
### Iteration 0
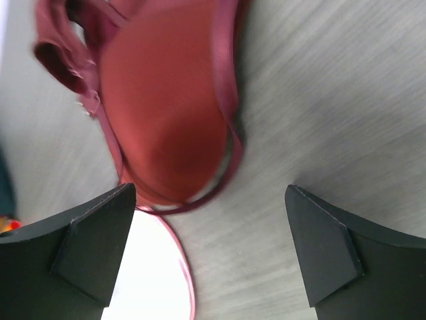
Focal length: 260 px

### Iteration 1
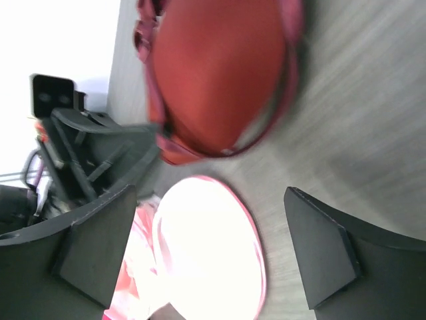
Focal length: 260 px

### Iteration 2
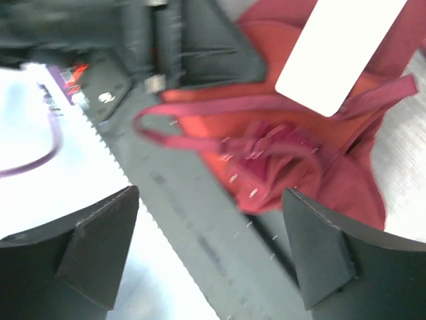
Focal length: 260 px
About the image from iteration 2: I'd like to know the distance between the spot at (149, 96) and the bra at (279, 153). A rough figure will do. 17 cm
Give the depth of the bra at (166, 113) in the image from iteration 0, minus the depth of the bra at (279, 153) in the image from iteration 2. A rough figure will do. -2 cm

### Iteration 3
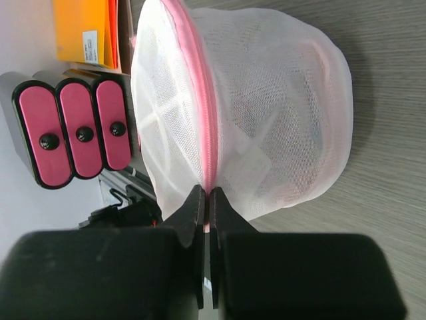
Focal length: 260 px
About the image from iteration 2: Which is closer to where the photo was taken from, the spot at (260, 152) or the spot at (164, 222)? The spot at (260, 152)
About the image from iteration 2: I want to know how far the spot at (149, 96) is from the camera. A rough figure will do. 28 cm
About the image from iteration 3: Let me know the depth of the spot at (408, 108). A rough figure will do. 19 cm
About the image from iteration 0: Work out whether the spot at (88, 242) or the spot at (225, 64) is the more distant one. The spot at (225, 64)
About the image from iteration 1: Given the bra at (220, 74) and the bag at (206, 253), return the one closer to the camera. The bra
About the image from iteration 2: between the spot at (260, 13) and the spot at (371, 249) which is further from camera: The spot at (260, 13)
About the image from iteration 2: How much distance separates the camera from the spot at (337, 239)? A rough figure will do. 8 cm
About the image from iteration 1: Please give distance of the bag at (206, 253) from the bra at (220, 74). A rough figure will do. 21 cm
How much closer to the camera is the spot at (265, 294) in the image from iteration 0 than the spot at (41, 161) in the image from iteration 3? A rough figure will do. 26 cm
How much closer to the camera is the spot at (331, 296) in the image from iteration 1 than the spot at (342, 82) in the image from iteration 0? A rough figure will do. 4 cm
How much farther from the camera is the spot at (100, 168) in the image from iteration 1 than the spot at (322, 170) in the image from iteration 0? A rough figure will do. 6 cm
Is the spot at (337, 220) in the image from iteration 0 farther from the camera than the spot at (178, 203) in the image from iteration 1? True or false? False
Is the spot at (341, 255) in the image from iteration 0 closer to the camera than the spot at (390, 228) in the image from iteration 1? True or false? True
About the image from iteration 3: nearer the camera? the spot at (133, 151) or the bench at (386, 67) The bench at (386, 67)
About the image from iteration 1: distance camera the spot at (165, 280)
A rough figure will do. 30 cm
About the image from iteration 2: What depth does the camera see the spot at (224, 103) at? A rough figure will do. 19 cm
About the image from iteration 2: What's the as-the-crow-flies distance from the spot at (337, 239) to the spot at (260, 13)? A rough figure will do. 16 cm
